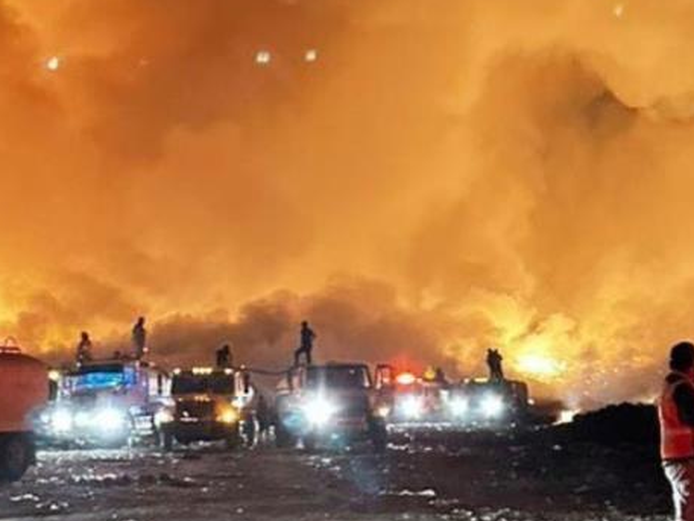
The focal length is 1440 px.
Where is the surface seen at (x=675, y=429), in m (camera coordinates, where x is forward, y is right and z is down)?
(10.40, 2.29, 1.18)

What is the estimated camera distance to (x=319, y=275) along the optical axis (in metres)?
43.5

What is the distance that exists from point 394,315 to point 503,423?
8.08 metres

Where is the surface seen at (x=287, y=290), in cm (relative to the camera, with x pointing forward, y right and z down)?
(4269, -176, 90)

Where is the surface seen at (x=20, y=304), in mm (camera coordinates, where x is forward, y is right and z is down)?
(39620, -9104, 1241)

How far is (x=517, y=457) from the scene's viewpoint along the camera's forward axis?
23424mm

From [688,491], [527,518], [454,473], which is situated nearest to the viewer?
[688,491]

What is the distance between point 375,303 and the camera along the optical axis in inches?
1696

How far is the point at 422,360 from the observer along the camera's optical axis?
143 feet

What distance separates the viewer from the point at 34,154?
4036 centimetres

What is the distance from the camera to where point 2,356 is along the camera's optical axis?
21.5 m

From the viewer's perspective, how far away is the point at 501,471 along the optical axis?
827 inches

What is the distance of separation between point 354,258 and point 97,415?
1586 centimetres

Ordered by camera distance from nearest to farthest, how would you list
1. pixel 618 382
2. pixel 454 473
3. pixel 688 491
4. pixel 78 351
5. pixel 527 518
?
pixel 688 491 → pixel 527 518 → pixel 454 473 → pixel 78 351 → pixel 618 382

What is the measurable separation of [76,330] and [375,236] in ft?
32.6

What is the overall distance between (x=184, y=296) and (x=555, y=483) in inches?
951

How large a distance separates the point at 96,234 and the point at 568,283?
1499 centimetres

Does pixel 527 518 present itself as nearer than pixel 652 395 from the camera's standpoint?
Yes

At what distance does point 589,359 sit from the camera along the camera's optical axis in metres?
43.4

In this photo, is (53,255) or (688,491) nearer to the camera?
(688,491)

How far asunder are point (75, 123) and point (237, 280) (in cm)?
674

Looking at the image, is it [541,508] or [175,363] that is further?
[175,363]

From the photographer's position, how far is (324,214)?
43841 millimetres
